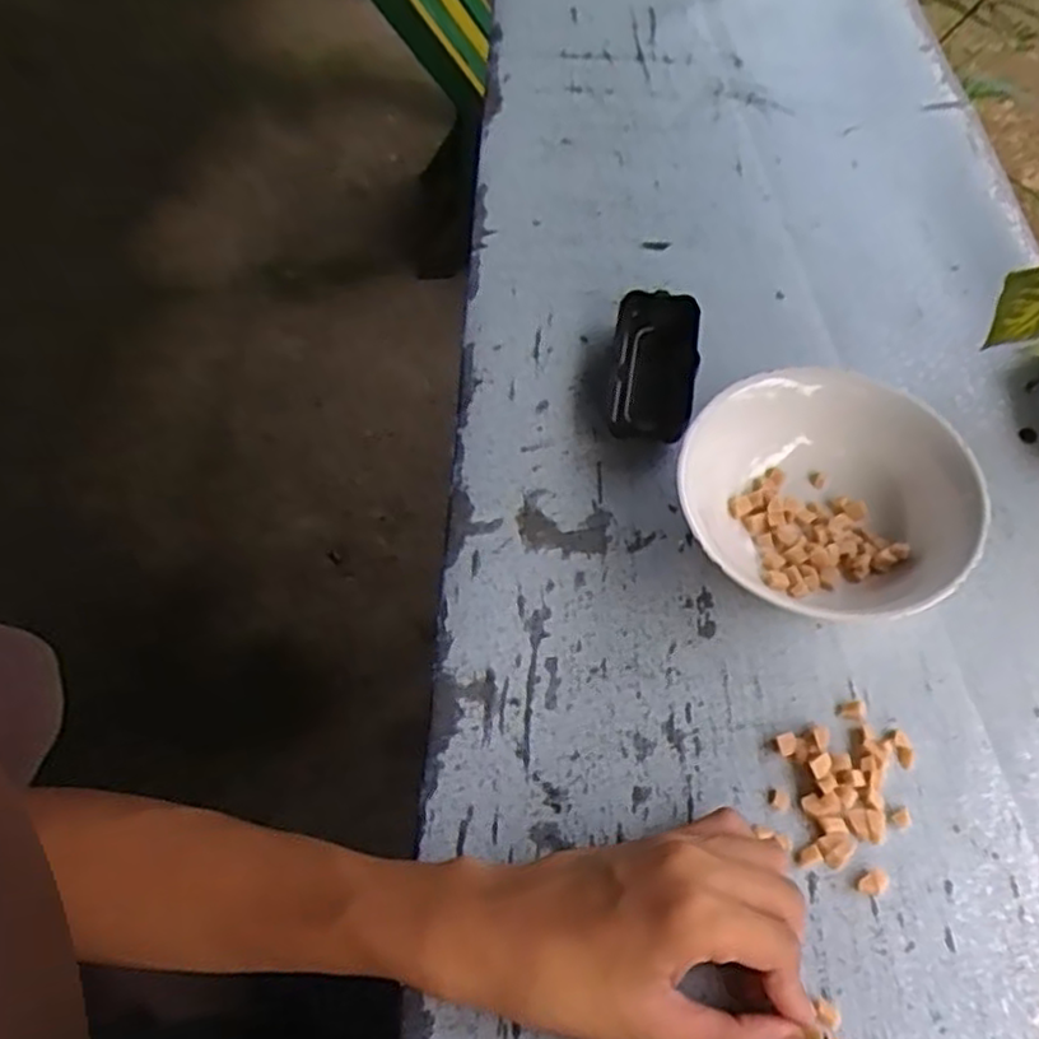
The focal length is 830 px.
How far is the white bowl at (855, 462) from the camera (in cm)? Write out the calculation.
Edge pixels: (678, 497), (990, 499)
Real span ≈ 16.6 cm
Span in pixels = sqrt((990 - 678)^2 + (499 - 497)^2) = 312 px
Distance from the camera = focal length * real span / span in pixels = 830 * 16.6 / 312 = 44.2 cm
